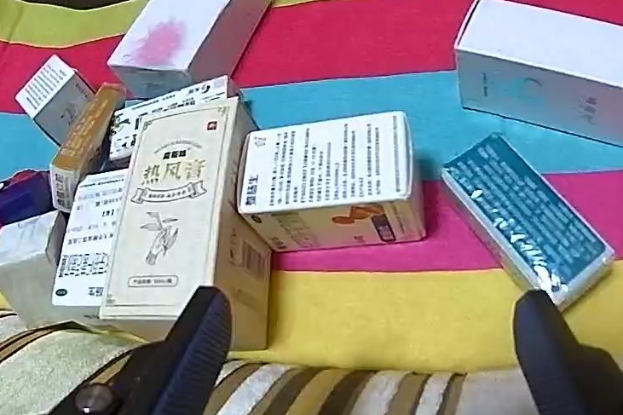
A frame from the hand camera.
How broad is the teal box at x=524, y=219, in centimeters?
3.2
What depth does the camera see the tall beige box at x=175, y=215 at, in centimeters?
18.8
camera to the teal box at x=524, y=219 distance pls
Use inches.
7.2
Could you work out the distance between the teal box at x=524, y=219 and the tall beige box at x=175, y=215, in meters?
0.130
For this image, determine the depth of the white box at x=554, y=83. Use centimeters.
20.5
